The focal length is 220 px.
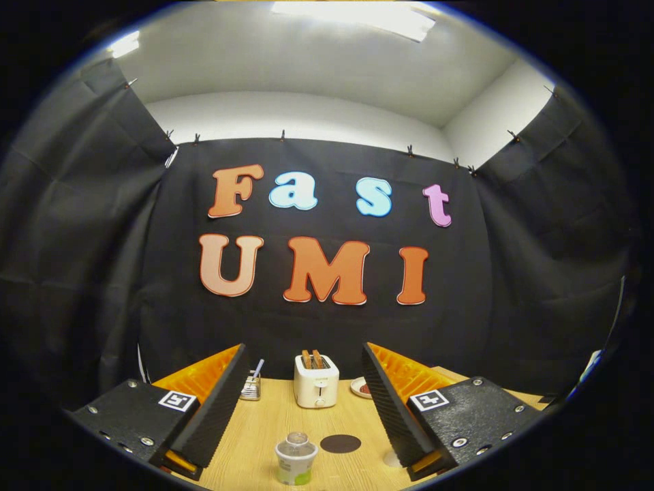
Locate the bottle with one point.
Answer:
(296, 460)

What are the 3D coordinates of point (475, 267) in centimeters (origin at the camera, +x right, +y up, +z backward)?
(86.2, -13.4, -108.2)

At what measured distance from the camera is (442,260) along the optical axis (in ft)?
3.460

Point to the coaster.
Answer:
(340, 444)

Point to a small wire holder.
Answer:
(251,387)

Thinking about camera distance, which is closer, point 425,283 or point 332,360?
point 332,360

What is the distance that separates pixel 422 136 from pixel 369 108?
794 millimetres

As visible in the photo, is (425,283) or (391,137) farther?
(391,137)

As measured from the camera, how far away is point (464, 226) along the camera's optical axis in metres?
1.180

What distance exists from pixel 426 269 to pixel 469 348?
60.0cm

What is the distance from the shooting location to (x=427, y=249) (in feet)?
3.446

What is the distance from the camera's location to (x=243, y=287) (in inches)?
33.08

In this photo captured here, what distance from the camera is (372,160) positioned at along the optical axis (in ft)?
3.933

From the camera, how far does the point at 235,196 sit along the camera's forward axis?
3.214 feet

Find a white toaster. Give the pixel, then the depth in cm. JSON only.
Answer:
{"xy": [316, 382], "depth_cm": 51.1}

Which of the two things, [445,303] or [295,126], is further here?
[295,126]

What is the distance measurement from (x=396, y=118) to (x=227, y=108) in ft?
6.945

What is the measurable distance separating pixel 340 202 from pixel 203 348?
3.209ft

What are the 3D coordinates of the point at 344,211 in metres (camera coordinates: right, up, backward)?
(0.082, 0.183, -1.023)

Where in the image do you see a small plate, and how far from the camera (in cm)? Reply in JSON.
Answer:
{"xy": [357, 385], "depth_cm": 65.0}

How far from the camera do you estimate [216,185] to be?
98.8 cm

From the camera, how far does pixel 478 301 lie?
1015 mm
